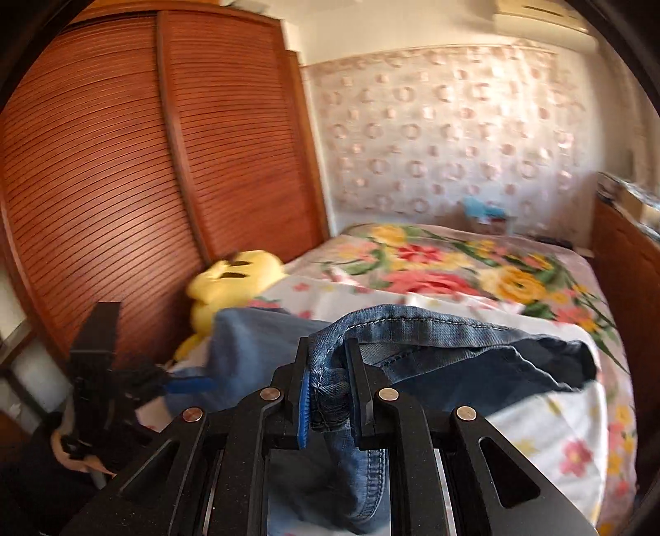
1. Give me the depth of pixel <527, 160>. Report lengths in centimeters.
127.6 centimeters
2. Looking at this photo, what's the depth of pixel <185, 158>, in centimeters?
71.8 centimeters
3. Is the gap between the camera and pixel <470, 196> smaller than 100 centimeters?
no
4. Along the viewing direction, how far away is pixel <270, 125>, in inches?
40.1 inches
